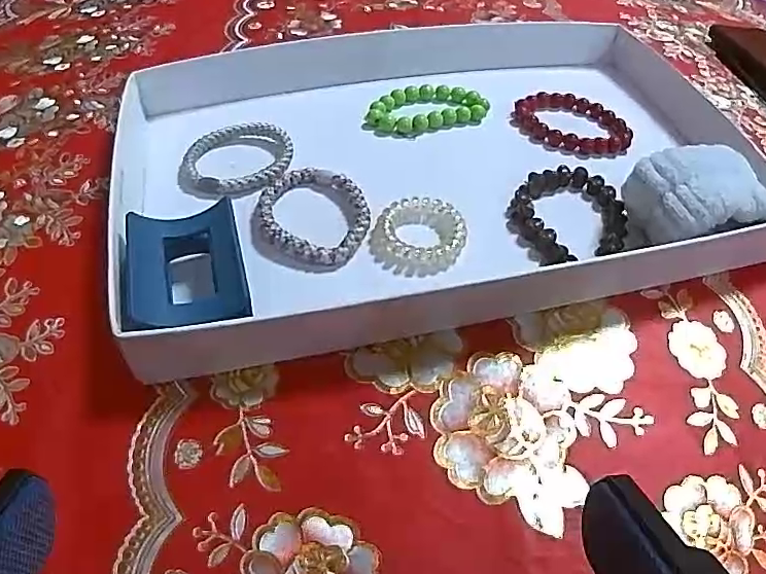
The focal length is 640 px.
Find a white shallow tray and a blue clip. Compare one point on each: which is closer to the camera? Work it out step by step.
White shallow tray: at (317, 88), depth ≈ 38.7 cm
Blue clip: at (158, 246), depth ≈ 26.4 cm
Comparison: 26.4 < 38.7
Answer: blue clip
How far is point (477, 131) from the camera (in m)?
0.348
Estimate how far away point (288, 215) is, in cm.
30.8
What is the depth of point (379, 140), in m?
0.346
